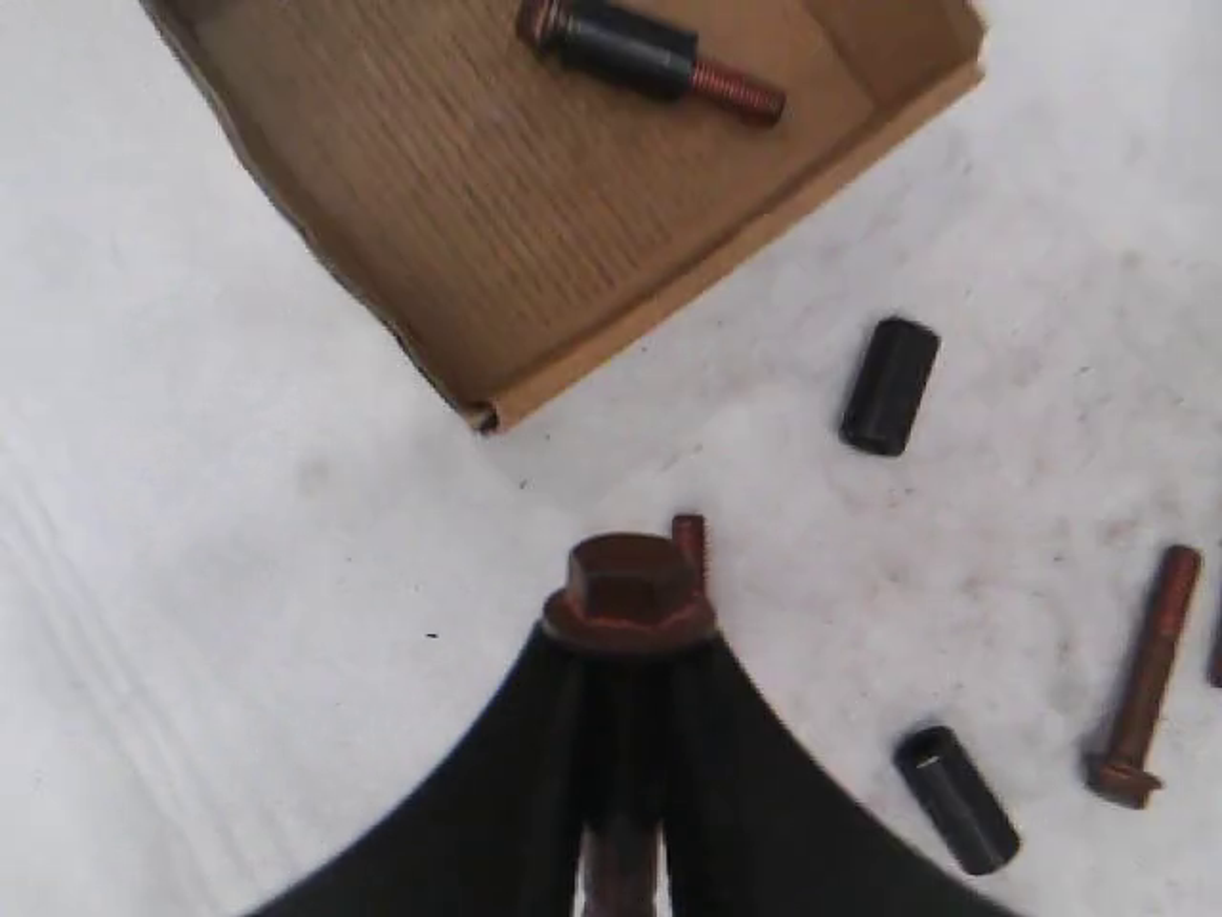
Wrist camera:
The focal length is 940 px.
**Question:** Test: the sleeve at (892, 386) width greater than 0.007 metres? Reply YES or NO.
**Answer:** YES

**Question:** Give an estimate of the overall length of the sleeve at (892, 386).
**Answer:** 0.036 metres

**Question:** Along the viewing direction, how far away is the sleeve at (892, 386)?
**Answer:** 0.250 metres

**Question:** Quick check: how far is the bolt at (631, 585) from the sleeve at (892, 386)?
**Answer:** 0.168 metres

